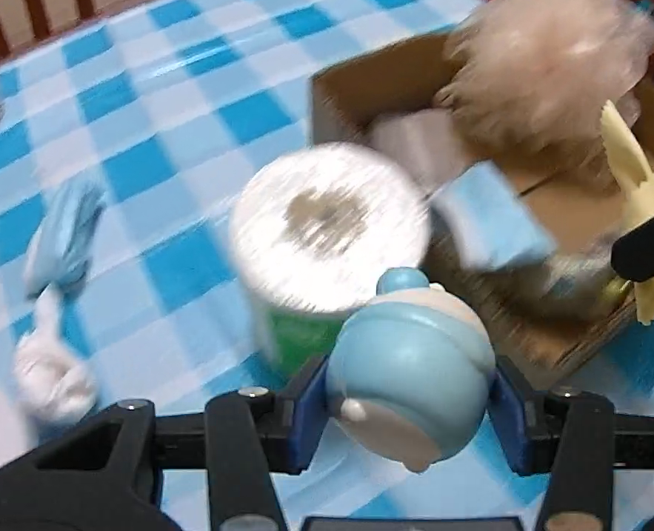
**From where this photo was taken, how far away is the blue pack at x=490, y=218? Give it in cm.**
30.8cm

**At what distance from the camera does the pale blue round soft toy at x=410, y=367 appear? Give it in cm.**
12.1cm

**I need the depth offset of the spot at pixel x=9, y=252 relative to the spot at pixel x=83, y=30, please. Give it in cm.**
-17.5cm

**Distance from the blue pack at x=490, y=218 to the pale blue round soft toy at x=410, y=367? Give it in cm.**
20.7cm

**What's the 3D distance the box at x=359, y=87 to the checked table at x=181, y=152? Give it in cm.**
15.9cm

